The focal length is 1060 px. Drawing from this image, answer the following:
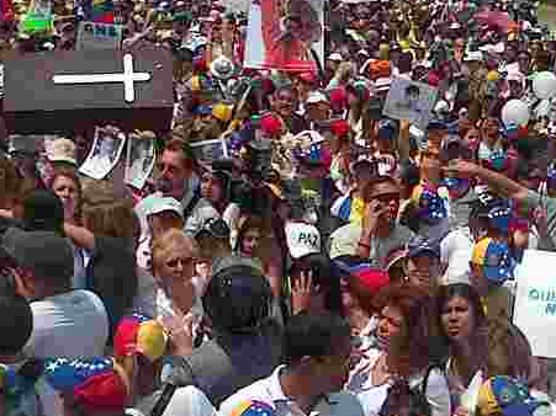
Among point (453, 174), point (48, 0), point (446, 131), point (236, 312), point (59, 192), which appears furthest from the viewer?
point (48, 0)

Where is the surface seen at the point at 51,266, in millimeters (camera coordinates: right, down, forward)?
(-894, 234, 4241)

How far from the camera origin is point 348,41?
1850 centimetres

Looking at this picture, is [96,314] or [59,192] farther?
[59,192]

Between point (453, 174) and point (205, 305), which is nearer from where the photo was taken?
point (205, 305)

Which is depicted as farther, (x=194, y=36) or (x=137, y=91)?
(x=194, y=36)

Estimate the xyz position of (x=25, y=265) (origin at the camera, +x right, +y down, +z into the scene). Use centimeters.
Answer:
(-99, 23, 422)

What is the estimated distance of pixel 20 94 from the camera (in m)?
7.33

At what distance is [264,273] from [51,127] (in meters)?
2.91

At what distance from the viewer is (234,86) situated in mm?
11686

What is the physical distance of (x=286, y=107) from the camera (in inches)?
423

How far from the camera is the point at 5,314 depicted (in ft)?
12.2

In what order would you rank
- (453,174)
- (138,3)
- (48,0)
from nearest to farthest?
(453,174) → (48,0) → (138,3)

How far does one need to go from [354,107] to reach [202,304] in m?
7.17

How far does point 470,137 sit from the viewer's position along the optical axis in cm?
985

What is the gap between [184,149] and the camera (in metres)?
6.57

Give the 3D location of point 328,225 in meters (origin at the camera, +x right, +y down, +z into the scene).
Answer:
(0.36, 0.13, 7.38)

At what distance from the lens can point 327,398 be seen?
3.53 meters

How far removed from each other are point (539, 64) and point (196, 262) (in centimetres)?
1211

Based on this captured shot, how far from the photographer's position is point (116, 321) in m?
5.16

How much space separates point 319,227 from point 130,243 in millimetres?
2256

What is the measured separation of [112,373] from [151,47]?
4931 millimetres

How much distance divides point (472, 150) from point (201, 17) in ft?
43.3
